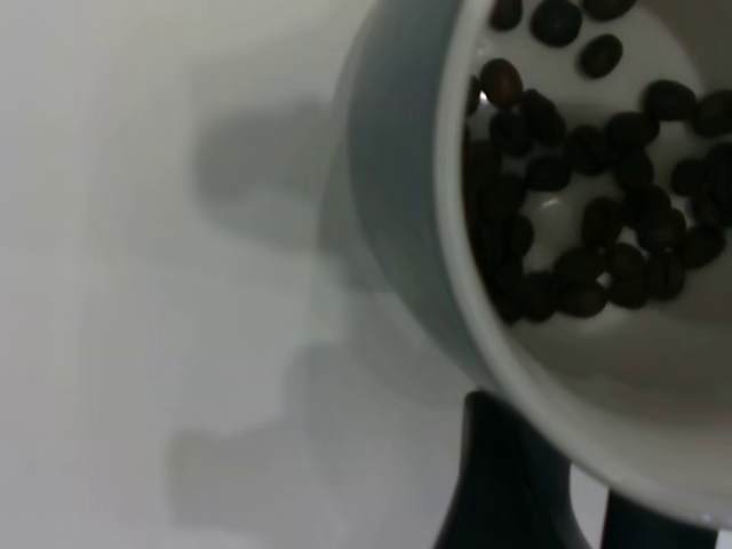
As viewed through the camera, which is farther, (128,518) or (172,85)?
(128,518)

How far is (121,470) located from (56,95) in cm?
9.2

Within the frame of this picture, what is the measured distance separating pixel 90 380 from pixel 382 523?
0.082 metres

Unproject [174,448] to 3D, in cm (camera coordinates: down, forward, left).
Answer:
(4.2, 17.6, 5.0)

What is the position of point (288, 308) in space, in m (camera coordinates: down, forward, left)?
(0.006, 0.170, 0.021)

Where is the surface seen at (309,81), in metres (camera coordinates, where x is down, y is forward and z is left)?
(-0.046, 0.159, 0.015)

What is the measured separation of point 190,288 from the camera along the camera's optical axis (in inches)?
6.61

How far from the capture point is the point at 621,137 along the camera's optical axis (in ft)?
0.548

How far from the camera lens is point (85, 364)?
17.2 centimetres

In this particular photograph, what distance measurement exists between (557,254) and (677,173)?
0.112 feet

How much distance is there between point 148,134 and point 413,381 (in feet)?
0.282

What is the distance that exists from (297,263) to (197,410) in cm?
4.5

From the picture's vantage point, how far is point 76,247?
0.167 meters

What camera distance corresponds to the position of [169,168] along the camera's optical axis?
0.162 metres

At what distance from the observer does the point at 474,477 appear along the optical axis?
9.7cm

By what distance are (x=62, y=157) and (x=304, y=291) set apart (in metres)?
0.064

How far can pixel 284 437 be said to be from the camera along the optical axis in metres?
0.177

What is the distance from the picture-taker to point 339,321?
171 mm

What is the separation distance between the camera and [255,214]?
165mm
